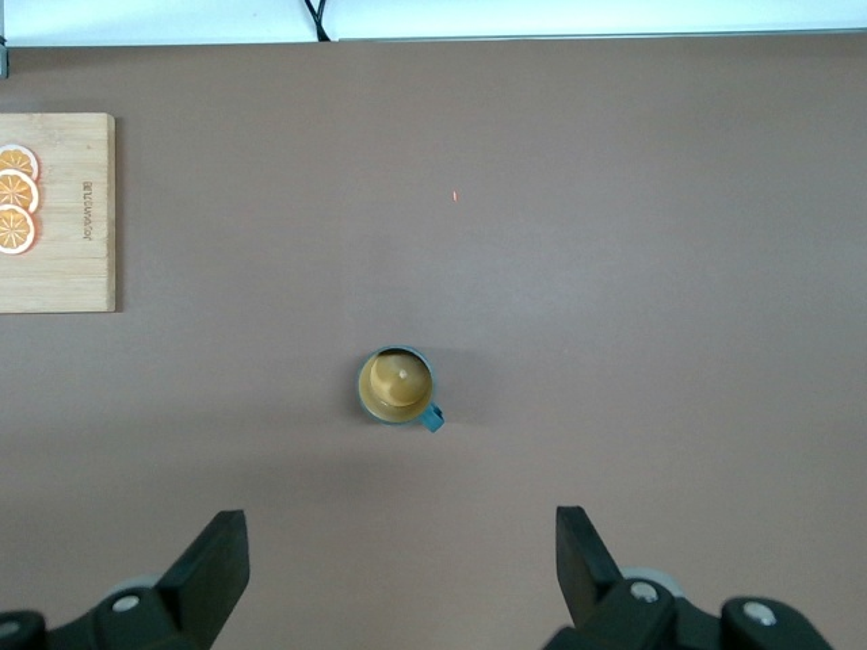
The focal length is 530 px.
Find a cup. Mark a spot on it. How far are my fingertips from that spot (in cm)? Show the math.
Where the fingertips would meet: pixel (402, 518), depth: about 16.4 cm
Cup: pixel (396, 378), depth: about 62.0 cm
Forward = object depth - fingertip depth = 62.0 - 16.4 = 45.6 cm
Right of the fingertips: about -3.7 cm
Down from the fingertips: about 0.1 cm
Straight-line distance = sqrt(forward^2 + right^2 + down^2) = sqrt(45.6^2 + (-3.7)^2 + 0.1^2) = 45.7 cm
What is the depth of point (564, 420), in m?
0.629
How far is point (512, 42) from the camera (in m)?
0.634
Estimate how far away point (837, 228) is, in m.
0.631
